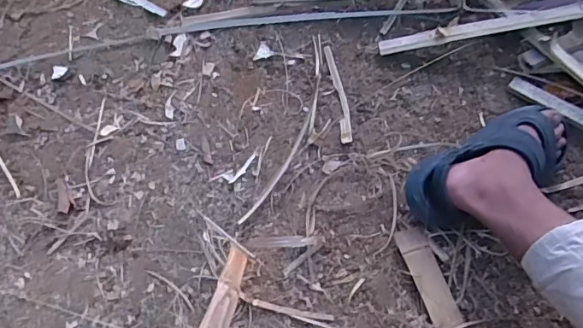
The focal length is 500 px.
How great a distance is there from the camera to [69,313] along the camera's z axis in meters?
0.672

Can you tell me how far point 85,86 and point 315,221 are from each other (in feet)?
1.508

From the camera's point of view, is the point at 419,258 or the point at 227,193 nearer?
the point at 419,258

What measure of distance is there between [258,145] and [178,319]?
28.4cm

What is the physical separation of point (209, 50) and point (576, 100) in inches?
24.33

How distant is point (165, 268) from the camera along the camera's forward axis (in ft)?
2.281

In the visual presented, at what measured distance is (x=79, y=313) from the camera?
26.44 inches

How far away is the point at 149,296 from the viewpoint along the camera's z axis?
0.680 meters

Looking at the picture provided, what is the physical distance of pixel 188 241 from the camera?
0.711 m

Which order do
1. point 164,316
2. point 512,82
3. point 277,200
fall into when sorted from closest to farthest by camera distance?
point 164,316 < point 277,200 < point 512,82

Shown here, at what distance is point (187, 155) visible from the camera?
2.544ft

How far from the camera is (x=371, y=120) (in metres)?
0.803

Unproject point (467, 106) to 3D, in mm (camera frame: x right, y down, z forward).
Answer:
(289, -95, 818)

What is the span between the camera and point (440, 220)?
67.6cm

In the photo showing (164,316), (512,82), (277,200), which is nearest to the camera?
(164,316)

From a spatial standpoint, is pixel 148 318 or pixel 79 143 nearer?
pixel 148 318

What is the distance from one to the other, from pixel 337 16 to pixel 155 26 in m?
0.330

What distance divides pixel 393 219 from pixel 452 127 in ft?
0.646

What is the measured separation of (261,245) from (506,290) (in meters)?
0.343

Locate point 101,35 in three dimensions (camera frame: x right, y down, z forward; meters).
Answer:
(-0.342, -0.232, 0.894)

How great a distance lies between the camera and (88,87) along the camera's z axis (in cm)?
84.4

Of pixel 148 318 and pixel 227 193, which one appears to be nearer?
pixel 148 318

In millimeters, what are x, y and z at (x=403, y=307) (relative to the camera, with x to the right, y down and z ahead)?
(150, 192, 666)
